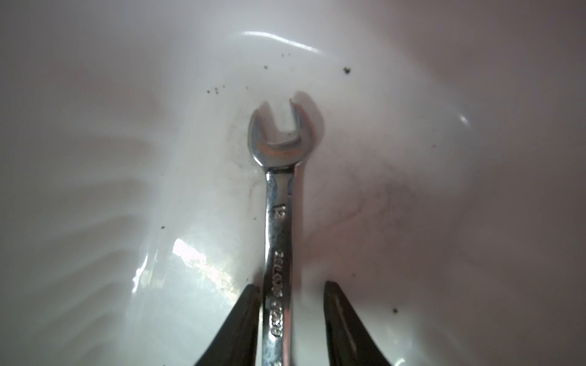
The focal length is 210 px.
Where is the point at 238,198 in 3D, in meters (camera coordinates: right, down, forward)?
(-0.022, 0.007, 0.090)

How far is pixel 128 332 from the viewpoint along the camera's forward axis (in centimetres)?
9.7

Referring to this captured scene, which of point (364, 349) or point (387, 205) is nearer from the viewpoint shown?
point (364, 349)

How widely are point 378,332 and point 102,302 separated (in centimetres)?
12.9

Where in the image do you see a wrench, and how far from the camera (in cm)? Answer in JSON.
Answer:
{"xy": [280, 203], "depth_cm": 8.4}

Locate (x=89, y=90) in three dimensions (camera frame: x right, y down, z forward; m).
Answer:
(-0.074, -0.031, 0.076)

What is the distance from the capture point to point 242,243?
0.309ft

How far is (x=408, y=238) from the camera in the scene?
0.091m

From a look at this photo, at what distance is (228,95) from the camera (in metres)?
0.082

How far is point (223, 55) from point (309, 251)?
82 mm

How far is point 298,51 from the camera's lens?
80 millimetres

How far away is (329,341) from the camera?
0.086 m

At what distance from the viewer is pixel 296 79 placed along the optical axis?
82 mm

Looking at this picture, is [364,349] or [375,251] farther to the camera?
[375,251]

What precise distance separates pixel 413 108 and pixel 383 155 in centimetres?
2.0

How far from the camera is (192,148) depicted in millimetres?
86

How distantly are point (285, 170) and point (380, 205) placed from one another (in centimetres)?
4.4
